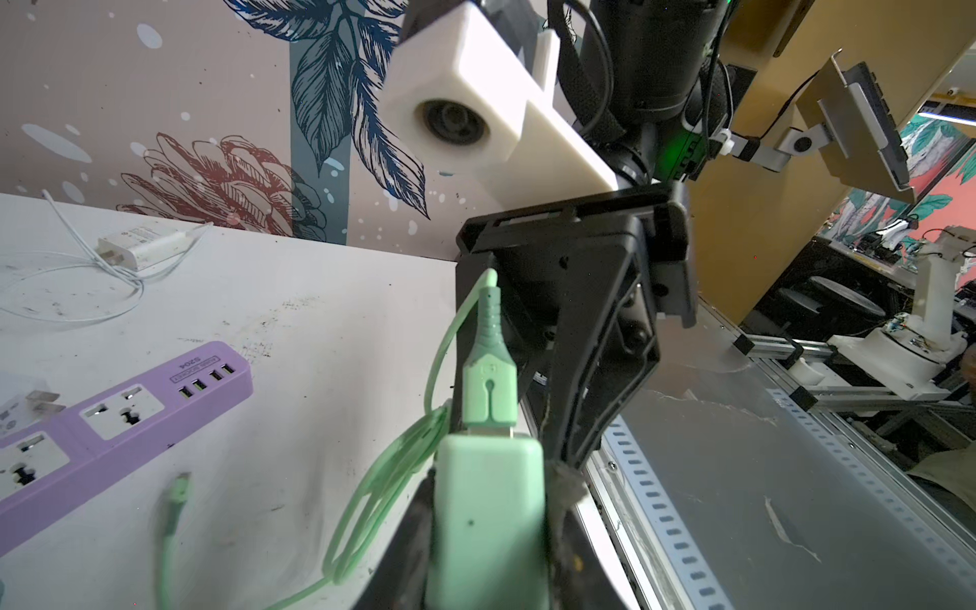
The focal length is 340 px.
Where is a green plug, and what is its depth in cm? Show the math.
Location: (489, 407)
Opposite edges: (488, 286), (490, 426)
Span in the image = √((490 − 488)² + (426 − 286)²) = 140 px
Real span ≈ 3.9 cm
Distance from the camera = focal length × real span / span in the image = 340 × 3.9 / 140 = 9.5 cm
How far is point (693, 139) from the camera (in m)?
0.212
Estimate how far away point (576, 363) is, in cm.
10.7
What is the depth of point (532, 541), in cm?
7.5
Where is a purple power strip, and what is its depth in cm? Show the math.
Location: (127, 407)
Opposite edges: (86, 400), (132, 471)
Span in the image = √((132 − 86)² + (471 − 400)²) = 85 px
Real span ≈ 5.7 cm
Distance from the camera = focal length × real span / span in the image = 340 × 5.7 / 85 = 22.8 cm
